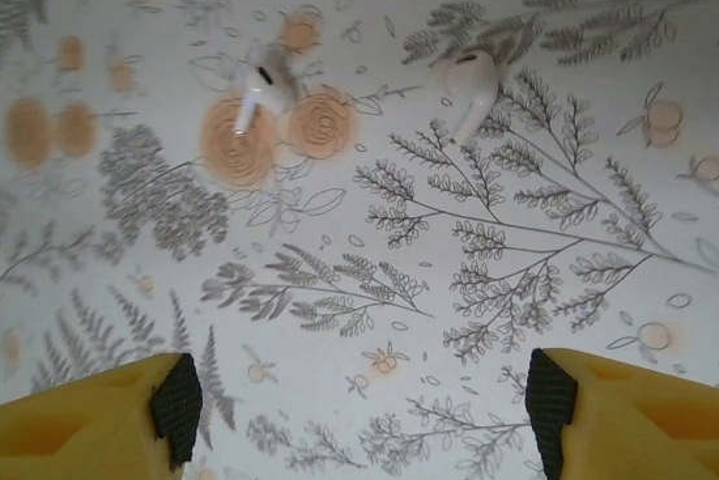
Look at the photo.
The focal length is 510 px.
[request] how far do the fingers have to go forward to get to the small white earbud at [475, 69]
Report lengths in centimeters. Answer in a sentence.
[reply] The remaining forward travel before the fingers are even with the small white earbud at [475, 69] is 9.4 cm.
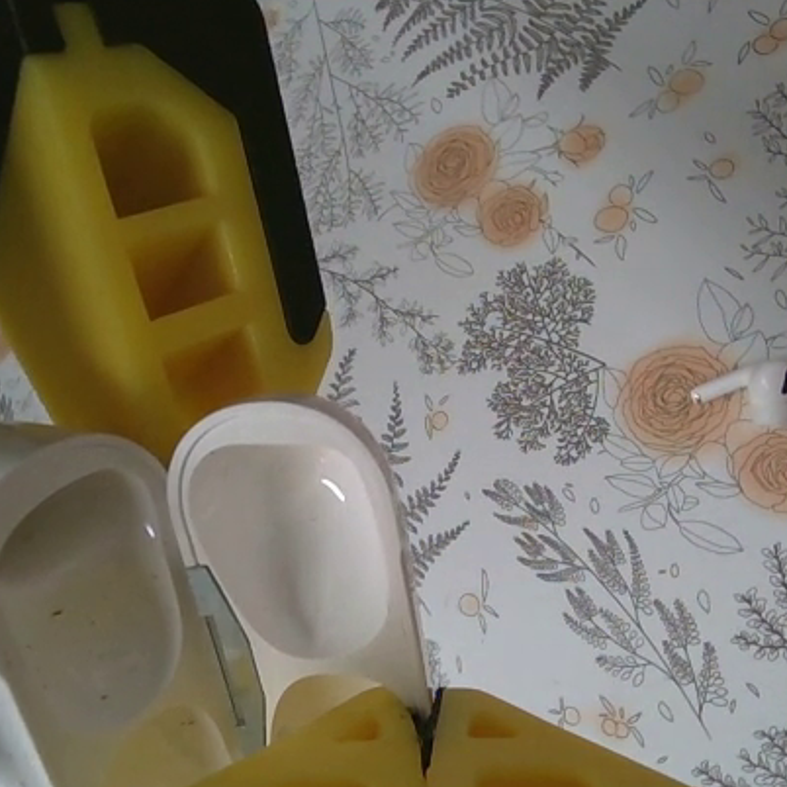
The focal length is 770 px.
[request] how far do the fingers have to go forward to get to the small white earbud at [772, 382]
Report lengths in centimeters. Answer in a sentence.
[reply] The remaining forward travel before the fingers are even with the small white earbud at [772, 382] is 15.3 cm.
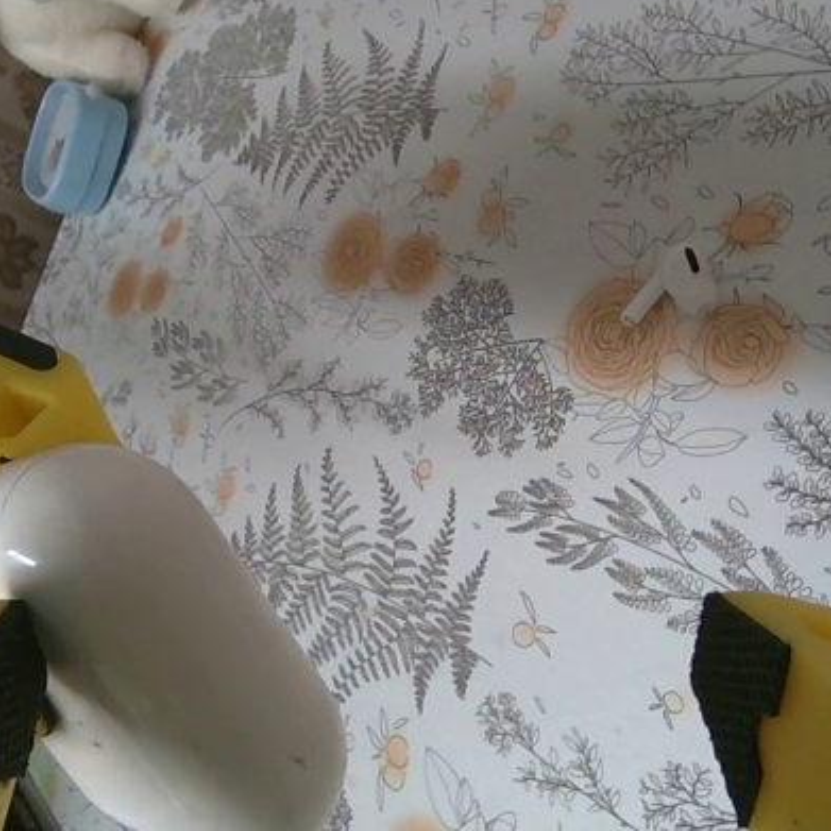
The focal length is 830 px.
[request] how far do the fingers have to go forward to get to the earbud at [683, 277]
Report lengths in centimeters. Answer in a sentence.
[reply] The remaining forward travel before the fingers are even with the earbud at [683, 277] is 16.6 cm.
